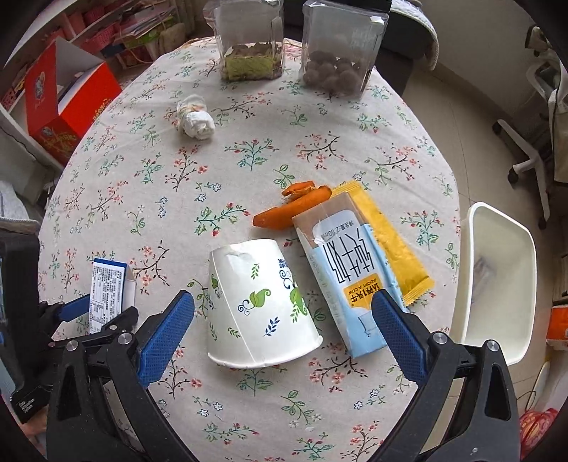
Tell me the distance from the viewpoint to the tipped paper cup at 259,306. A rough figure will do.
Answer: ~0.12m
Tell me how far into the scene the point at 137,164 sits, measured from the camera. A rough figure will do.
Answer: ~0.22m
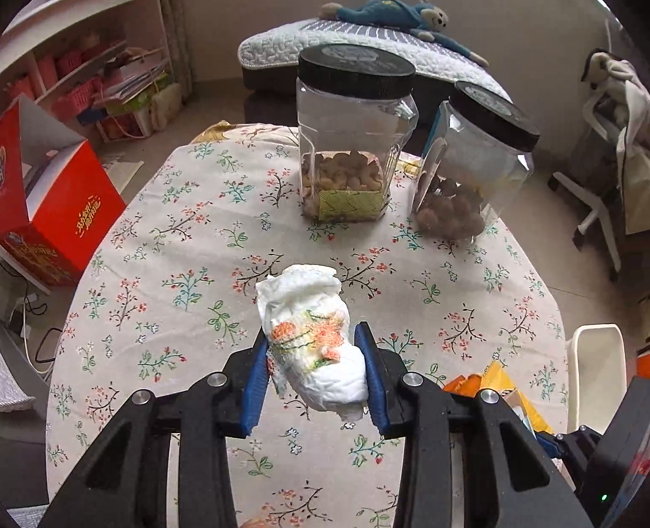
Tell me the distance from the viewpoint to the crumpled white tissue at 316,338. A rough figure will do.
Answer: ~0.09m
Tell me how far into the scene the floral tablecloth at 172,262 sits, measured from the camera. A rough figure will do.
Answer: ~0.23m
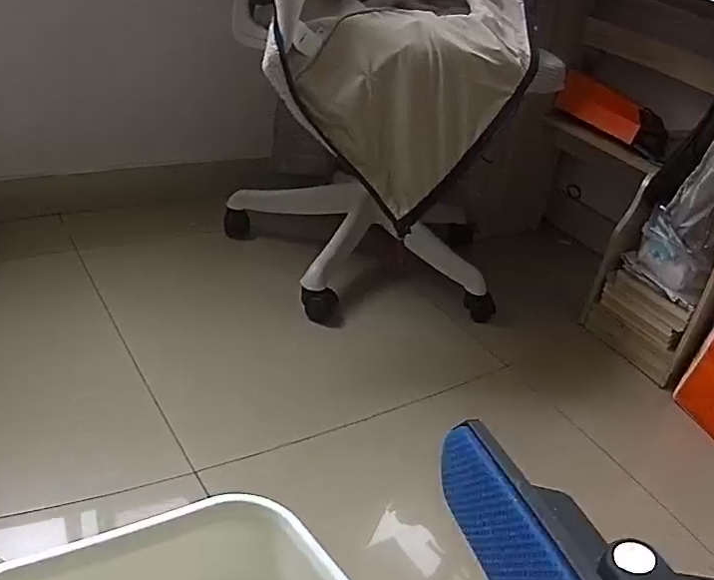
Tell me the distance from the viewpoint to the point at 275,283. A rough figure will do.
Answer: ~1.13m
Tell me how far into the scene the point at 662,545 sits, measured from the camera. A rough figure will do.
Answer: ~0.76m
